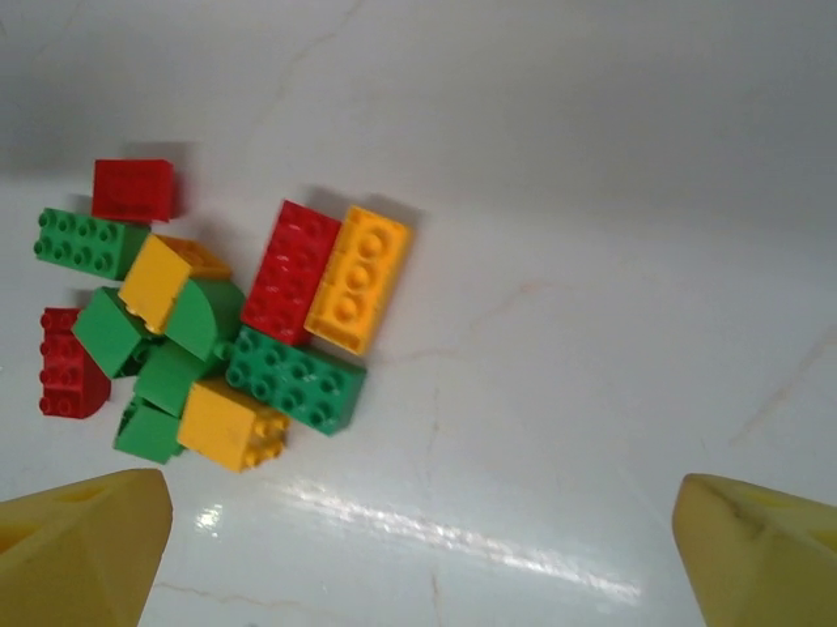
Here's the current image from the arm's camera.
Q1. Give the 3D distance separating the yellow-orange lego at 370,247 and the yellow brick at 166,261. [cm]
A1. Approximately 10.4 cm.

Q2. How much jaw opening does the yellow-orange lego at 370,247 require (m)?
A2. It's about 0.032 m across.

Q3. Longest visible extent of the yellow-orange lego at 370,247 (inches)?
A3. Around 2.5 in long.

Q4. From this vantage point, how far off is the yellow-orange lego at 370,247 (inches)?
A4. It's about 9.4 in away.

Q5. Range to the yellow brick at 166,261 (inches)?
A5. Depth: 10.0 in.

